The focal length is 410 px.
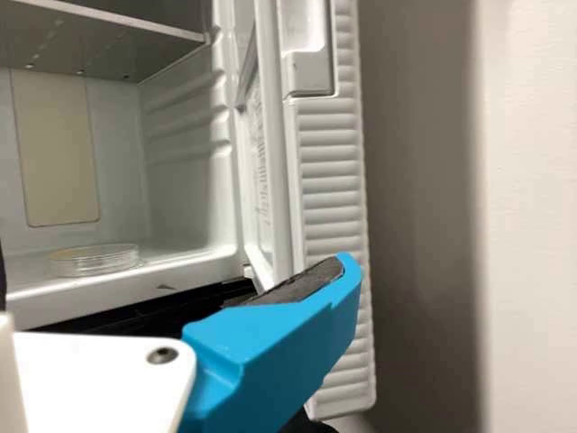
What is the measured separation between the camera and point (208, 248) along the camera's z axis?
553 millimetres

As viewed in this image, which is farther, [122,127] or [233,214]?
[122,127]

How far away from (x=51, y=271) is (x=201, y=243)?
0.19 metres

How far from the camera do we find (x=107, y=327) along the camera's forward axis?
0.41 metres

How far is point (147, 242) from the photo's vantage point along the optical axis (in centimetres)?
66.2

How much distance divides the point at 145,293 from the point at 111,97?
379 millimetres

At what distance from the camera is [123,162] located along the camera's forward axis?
68.7 cm

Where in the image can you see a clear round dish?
(95, 262)

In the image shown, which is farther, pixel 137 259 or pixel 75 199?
pixel 75 199

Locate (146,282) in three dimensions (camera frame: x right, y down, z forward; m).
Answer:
(-0.155, 0.073, 0.445)

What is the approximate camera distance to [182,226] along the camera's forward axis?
619 millimetres

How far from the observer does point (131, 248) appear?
0.46 metres

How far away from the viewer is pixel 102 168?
2.197ft

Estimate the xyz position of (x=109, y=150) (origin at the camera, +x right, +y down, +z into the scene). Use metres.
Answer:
(-0.294, -0.108, 0.672)

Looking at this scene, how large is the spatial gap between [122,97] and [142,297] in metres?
0.39

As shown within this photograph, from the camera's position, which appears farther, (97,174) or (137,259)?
(97,174)

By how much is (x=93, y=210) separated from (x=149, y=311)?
0.978ft

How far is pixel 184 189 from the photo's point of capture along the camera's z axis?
603 millimetres
